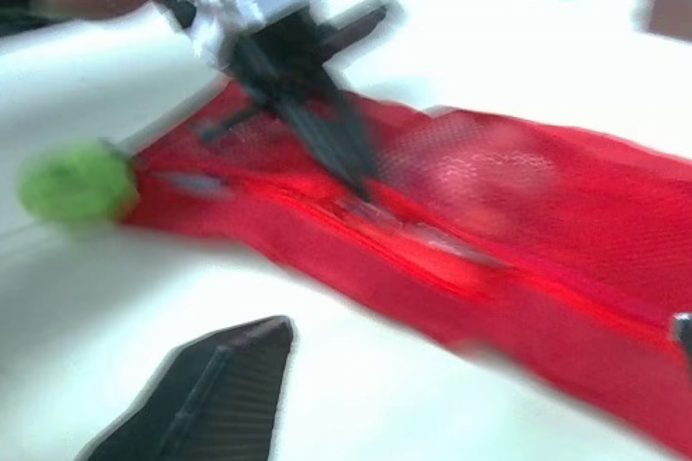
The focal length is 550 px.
Input: If a robot told to pick up whichever of the red pouch or the green fuzzy ball is on the left grabbed the wrong one, which did it grab?
Output: the red pouch
Input: Pushing the green fuzzy ball from its left side in the image, would it travel toward the edge or the middle of the photo?
Output: the middle
Input: With x growing to the right, is centre_x minus the red pouch's x less than zero?
Output: yes
